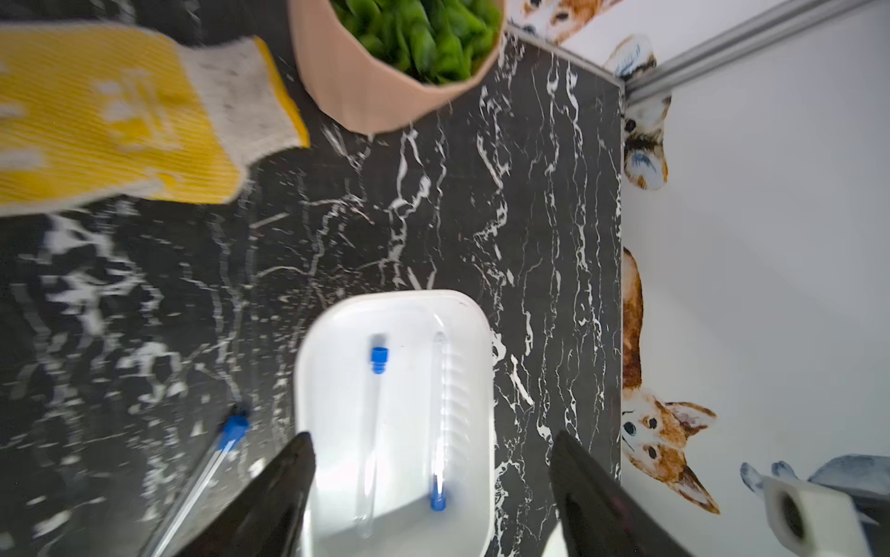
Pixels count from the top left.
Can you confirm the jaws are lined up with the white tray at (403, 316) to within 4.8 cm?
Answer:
no
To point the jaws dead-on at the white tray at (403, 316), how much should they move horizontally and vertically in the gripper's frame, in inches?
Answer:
left: 1.2 and down: 3.4
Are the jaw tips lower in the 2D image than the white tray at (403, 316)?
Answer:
yes
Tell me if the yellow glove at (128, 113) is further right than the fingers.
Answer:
no
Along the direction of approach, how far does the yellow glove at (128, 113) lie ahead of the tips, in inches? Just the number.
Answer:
6.3
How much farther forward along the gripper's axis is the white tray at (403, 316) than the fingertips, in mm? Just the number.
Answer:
192
